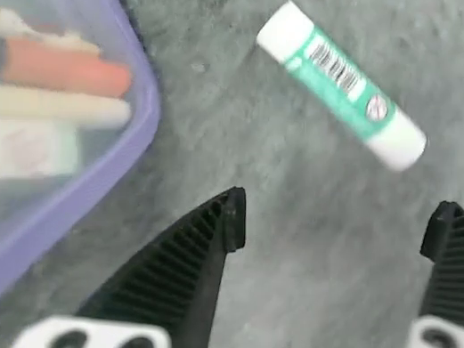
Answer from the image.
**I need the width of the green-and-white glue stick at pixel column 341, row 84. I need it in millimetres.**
20

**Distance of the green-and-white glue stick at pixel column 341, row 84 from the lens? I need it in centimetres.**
15.7

